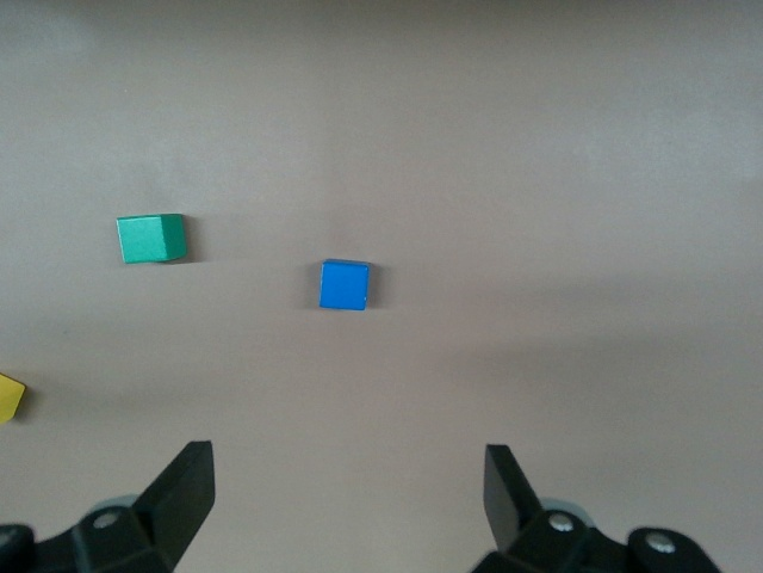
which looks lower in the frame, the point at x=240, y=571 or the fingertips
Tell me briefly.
The point at x=240, y=571 is lower in the frame.
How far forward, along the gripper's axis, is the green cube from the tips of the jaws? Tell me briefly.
13.4 inches in the pointing direction.
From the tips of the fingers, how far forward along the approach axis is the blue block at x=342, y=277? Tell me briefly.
Roughly 13.3 inches ahead of the tips.
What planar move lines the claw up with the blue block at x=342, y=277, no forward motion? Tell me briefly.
Jog 1.2 inches left and 1.3 inches up.
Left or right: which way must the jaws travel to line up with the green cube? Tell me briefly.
My answer: left.
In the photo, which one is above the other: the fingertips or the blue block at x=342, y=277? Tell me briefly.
The blue block at x=342, y=277 appears above the fingertips in the photo.
